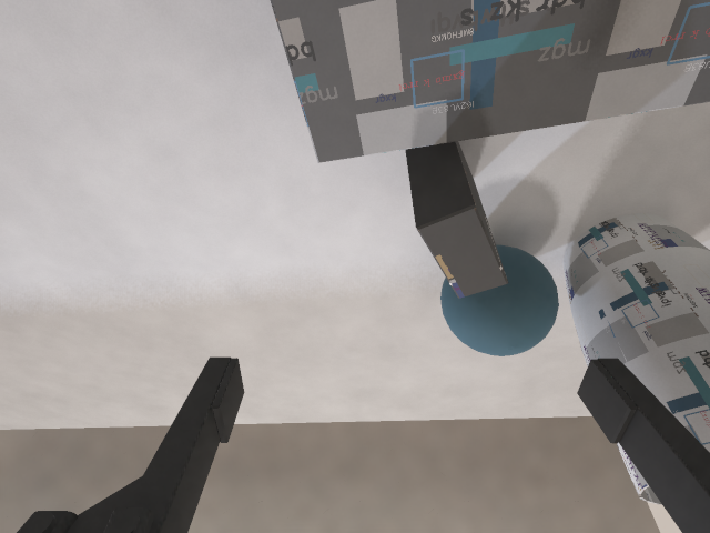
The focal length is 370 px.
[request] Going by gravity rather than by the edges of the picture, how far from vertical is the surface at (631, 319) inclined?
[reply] about 5°
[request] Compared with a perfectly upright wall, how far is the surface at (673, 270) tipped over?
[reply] about 7°
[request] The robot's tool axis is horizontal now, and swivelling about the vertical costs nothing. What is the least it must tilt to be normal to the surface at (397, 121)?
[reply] about 90°
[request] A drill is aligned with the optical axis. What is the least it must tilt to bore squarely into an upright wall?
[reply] about 43°
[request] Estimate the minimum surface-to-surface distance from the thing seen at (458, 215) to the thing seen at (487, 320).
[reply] about 0.033 m
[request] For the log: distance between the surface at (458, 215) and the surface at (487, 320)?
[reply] about 0.093 m
